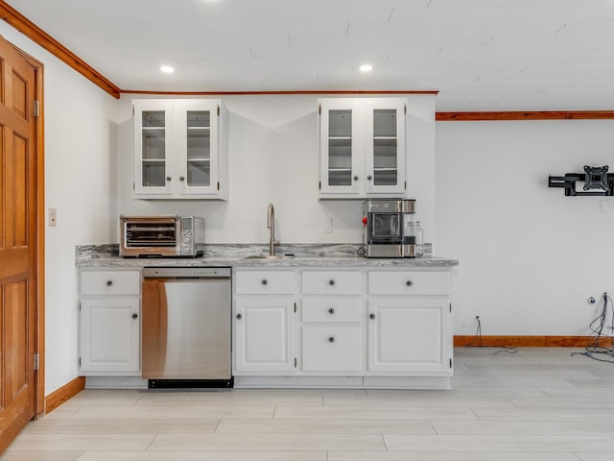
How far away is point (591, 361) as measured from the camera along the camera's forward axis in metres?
3.93

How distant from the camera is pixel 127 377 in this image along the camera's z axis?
3254mm

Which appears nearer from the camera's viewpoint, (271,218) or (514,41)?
(514,41)

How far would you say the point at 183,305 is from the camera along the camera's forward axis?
317 cm

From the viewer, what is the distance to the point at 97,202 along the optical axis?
3.45 meters

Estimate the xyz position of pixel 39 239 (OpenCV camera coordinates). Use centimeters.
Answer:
(-157, 5, 270)

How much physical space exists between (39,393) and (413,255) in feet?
8.58

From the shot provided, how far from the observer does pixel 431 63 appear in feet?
10.5

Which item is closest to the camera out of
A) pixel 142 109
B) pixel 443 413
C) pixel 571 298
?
pixel 443 413

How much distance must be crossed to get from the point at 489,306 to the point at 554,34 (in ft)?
8.57

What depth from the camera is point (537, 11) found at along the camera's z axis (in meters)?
2.43

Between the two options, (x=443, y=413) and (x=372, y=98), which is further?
(x=372, y=98)

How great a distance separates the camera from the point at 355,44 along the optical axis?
2.88 meters

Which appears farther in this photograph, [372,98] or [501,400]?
[372,98]

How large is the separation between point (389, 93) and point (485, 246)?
1.81m

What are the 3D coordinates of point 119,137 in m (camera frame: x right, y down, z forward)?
(-1.54, -0.76, 3.79)

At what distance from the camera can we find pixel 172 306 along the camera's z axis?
316 centimetres

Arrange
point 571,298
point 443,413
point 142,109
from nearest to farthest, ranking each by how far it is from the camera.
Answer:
point 443,413 < point 142,109 < point 571,298

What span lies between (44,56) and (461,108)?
3.38 meters

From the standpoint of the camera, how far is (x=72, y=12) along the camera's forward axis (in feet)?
8.05

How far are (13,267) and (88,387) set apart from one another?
126 centimetres

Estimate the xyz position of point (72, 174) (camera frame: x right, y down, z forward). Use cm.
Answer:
(-158, -38, 310)

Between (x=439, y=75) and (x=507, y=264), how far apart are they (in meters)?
2.06
